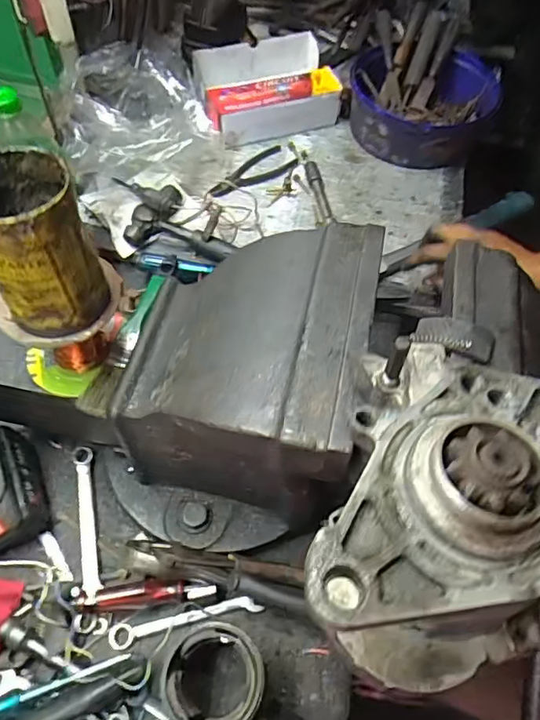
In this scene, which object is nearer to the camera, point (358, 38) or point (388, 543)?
point (388, 543)

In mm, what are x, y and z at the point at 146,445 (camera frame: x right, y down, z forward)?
(-106, 73, 457)

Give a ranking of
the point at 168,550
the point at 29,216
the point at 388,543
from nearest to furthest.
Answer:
1. the point at 388,543
2. the point at 29,216
3. the point at 168,550

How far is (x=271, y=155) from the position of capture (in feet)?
2.787

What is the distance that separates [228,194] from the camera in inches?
30.20

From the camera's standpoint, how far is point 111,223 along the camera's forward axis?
744 millimetres

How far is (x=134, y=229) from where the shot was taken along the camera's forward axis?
717 mm

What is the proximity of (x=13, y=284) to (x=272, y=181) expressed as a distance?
0.524 metres

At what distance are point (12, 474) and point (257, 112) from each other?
615mm

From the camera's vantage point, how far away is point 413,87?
862 millimetres

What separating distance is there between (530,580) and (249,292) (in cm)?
27.8

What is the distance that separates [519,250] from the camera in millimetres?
597

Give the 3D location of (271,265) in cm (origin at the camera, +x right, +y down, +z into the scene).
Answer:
(0.2, -7.5, 42.6)

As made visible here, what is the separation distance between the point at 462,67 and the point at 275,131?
1.132 ft

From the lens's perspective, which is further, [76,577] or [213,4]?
[213,4]

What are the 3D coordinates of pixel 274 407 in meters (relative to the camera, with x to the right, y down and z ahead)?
(0.003, 0.031, 0.345)

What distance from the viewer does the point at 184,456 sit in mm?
468

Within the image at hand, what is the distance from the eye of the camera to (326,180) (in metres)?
0.823

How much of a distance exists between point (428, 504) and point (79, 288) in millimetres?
284

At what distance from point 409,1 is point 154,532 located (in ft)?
3.733

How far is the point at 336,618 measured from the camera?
187 mm

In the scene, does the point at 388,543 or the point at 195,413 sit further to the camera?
the point at 195,413

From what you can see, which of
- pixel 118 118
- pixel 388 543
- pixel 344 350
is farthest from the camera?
pixel 118 118
